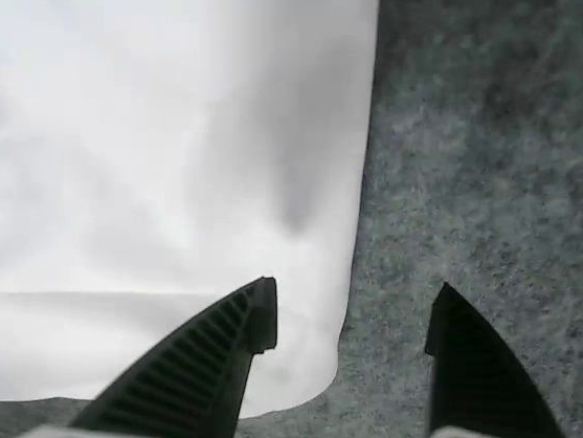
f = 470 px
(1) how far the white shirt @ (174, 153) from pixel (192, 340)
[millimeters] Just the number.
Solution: 64
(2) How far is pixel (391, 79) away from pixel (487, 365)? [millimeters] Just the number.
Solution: 79
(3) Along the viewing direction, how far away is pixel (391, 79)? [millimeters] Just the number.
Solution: 132
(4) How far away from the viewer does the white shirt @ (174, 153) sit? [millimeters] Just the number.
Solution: 145
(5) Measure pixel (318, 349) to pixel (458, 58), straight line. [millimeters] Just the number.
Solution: 115
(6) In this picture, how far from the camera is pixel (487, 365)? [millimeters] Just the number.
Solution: 96
